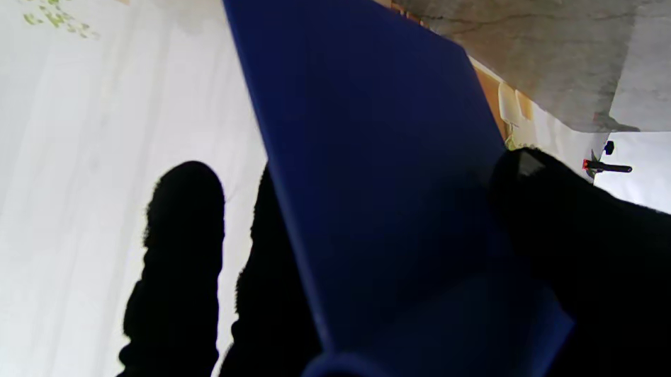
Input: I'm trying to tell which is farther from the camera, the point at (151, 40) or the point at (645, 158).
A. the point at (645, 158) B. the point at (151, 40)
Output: A
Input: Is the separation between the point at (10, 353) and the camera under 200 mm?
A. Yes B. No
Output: B
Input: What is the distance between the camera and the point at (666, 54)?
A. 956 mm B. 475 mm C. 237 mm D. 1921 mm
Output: B
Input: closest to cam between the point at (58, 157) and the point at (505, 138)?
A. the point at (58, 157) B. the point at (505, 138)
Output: A
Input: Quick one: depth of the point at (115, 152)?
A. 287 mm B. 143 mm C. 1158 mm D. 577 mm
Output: A
